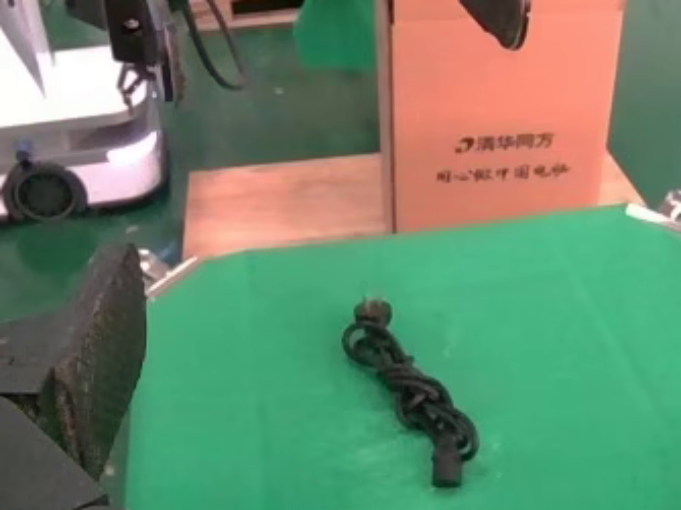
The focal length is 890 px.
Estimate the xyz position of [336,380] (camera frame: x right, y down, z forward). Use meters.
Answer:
(-0.003, 0.116, 0.827)

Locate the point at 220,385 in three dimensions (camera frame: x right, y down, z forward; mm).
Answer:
(-110, 120, 830)

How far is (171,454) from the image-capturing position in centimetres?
76.5

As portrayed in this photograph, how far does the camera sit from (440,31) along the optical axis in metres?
1.50

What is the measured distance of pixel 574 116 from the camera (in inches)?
63.75

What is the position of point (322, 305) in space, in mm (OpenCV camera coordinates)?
(-18, 52, 919)

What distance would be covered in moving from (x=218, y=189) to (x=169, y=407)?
1.69 meters

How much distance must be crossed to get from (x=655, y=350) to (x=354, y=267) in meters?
0.32

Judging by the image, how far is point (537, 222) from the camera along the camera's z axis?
1.01 m

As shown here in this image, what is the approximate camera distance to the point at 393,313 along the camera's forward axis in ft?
2.94

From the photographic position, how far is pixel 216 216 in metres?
2.35

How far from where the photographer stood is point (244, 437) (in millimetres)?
774

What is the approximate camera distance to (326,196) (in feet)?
7.82

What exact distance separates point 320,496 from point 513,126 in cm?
106.7

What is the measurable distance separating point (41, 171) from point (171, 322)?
1585 millimetres

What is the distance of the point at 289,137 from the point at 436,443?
2.03 m

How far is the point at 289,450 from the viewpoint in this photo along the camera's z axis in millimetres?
759

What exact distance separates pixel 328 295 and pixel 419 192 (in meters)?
0.83
